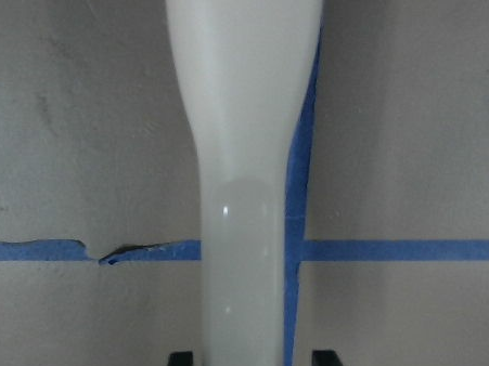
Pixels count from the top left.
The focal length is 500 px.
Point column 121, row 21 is zero centimetres above the work surface.
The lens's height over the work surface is eighteen centimetres.
